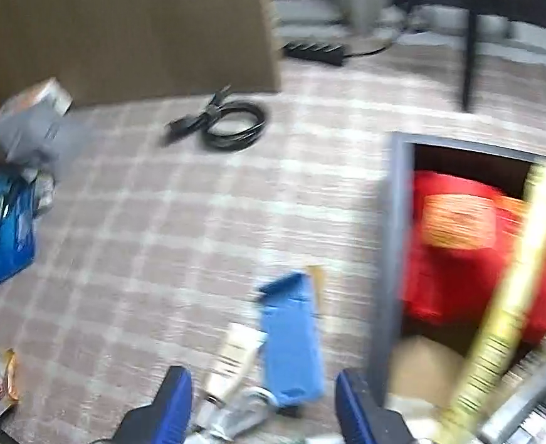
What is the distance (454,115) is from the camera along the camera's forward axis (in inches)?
11.92

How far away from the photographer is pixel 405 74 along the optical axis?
1.108 feet

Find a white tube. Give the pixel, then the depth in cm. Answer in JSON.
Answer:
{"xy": [231, 354], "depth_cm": 22.7}

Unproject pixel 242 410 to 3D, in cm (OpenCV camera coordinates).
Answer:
(-1.8, 10.8, 20.3)

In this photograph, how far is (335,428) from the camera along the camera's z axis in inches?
7.67

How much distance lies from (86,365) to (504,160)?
32.1cm

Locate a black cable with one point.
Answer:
[227, 125]

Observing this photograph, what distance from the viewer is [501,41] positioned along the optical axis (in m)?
0.343

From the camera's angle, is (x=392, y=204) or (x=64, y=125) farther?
(x=64, y=125)

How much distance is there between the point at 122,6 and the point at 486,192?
1.104 ft

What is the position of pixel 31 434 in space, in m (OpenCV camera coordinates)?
(-0.183, 0.154, 0.216)

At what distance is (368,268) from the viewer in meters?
0.244

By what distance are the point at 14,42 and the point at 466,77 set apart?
0.468 m

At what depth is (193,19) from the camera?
12.06 inches

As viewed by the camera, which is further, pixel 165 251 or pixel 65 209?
pixel 65 209

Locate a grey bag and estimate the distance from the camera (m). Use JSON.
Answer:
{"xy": [30, 121], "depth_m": 0.331}

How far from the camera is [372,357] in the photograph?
0.558 ft

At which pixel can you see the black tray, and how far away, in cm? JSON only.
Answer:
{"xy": [387, 259], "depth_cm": 19.5}

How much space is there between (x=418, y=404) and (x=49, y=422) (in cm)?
25.2

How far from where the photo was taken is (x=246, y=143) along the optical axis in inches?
12.57

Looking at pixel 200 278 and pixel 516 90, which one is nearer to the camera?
pixel 200 278

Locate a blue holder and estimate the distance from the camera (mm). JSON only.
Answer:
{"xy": [290, 341], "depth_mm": 215}
